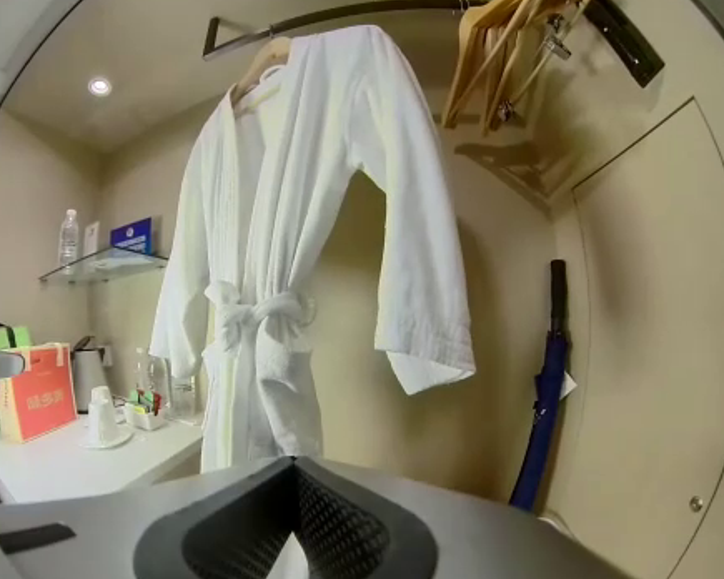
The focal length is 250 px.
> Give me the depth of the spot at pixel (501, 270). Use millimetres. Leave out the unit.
622
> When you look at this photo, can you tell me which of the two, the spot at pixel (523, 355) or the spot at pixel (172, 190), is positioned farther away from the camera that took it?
spot at pixel (172, 190)
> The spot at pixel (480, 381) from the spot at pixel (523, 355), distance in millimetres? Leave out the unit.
130
